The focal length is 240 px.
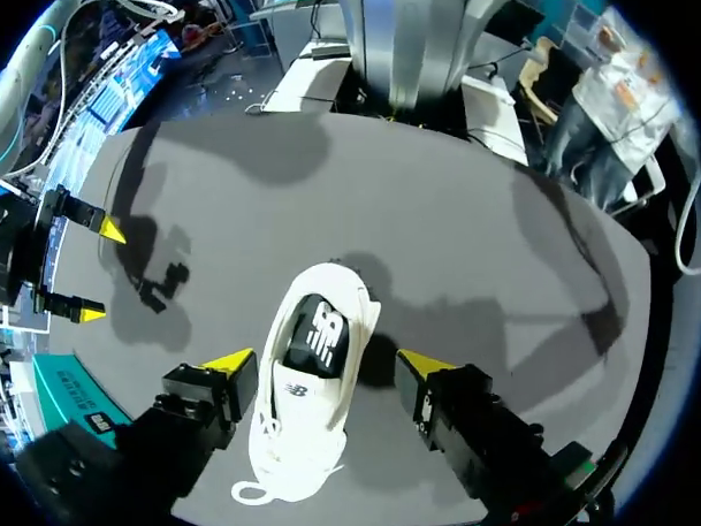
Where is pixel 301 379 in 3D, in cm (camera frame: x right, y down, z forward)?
(-3.8, 9.1, 17.2)

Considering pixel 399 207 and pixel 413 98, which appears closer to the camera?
pixel 399 207

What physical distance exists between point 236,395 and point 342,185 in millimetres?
276

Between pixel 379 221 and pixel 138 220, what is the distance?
1.367 feet

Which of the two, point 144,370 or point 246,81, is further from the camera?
point 246,81

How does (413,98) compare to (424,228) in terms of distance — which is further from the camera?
(413,98)

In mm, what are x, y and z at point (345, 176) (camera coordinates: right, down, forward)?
(-5, -113, 307)

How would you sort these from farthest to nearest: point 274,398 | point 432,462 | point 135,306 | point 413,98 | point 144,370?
point 413,98, point 135,306, point 144,370, point 432,462, point 274,398

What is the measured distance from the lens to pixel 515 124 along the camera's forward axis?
57.5 cm

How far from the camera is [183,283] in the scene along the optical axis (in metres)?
0.285

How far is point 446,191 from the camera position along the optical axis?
11.71 inches

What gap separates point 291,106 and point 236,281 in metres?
0.593

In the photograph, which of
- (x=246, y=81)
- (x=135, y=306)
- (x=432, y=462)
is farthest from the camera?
(x=246, y=81)

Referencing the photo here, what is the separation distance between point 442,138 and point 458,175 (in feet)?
0.221

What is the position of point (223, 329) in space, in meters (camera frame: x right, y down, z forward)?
(-0.160, 0.085, 0.271)

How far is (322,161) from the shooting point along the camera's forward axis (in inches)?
12.33

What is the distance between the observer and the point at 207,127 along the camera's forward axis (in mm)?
343

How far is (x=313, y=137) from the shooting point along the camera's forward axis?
0.323 meters

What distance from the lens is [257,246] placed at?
29.2 centimetres

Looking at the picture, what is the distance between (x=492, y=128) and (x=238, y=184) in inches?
28.26

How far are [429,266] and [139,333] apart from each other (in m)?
0.445

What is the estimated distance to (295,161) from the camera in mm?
315

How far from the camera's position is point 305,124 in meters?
0.329
